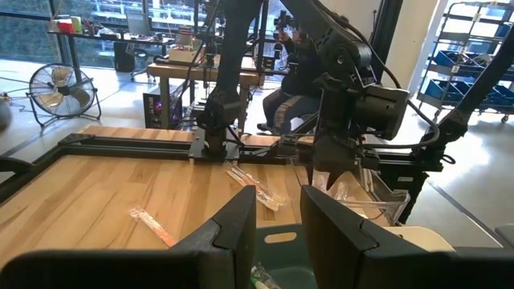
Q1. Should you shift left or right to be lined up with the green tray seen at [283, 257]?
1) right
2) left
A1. 1) right

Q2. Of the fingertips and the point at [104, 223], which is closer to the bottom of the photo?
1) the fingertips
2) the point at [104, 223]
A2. 2) the point at [104, 223]

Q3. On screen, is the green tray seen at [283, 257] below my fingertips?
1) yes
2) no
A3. 1) yes

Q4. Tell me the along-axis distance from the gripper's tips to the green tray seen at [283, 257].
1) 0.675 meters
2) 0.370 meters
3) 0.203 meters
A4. 3) 0.203 meters

